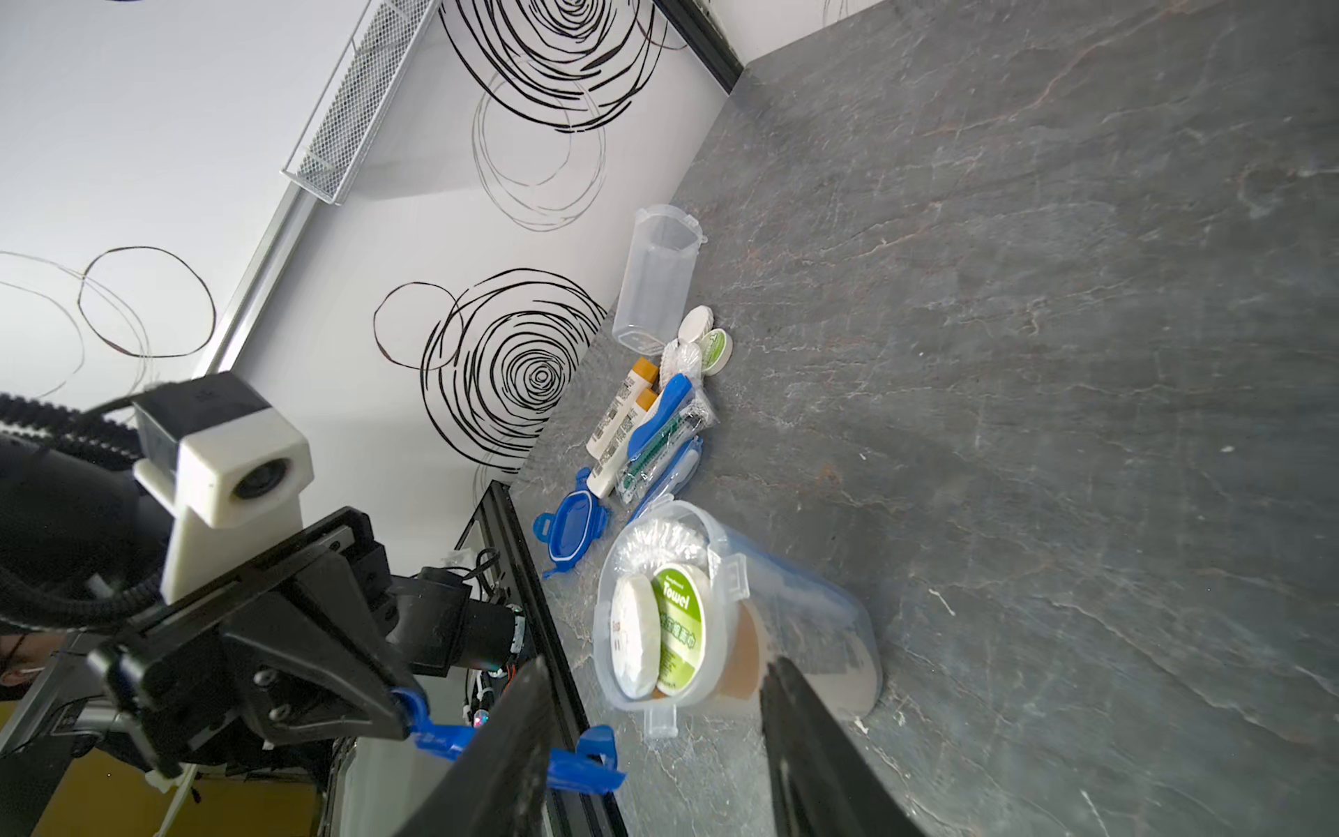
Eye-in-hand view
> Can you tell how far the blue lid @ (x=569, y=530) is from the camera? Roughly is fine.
I'd estimate 54 centimetres.
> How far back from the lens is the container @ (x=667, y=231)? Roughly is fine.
Depth: 53 centimetres.
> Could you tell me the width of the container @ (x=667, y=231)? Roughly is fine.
Maybe 7 centimetres.
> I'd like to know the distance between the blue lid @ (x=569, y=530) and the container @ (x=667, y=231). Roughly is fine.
Around 34 centimetres.
